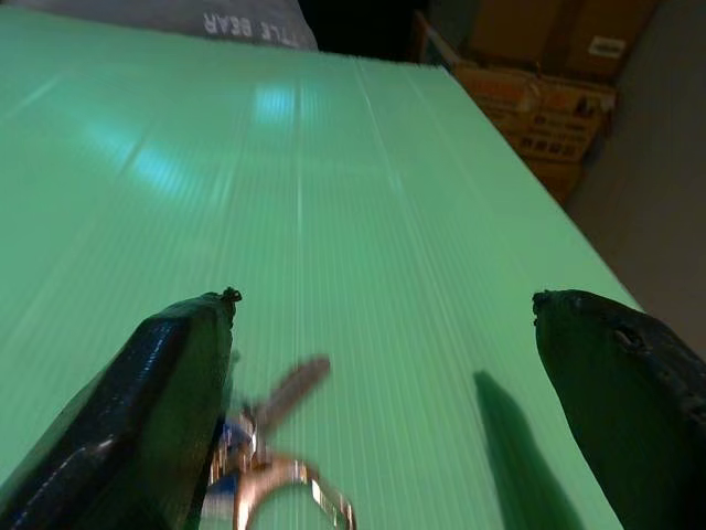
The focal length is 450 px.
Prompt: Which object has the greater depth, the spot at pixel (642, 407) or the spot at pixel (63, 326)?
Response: spot at pixel (63, 326)

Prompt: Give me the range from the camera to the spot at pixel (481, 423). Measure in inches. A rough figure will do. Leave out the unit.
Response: 5

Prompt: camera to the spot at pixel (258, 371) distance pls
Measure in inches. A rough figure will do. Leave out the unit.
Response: 5

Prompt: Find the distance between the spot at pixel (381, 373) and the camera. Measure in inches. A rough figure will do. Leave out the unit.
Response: 5

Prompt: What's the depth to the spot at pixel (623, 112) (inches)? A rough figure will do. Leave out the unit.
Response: 31

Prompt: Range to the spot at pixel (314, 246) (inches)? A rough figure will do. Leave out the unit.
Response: 7

